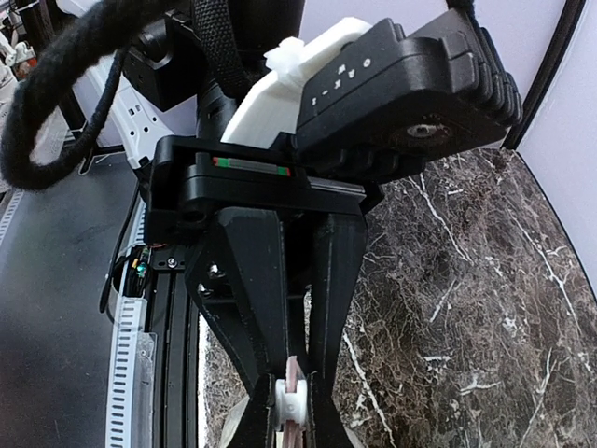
the surface at (38, 245) distance from lens: 18.4 inches
depth of the surface at (80, 387): 13.2 inches
deeper object, the surface at (259, 131) vs the surface at (426, 376): the surface at (426, 376)
the surface at (282, 278) depth: 4.0 inches
measured depth of the surface at (148, 354): 14.7 inches
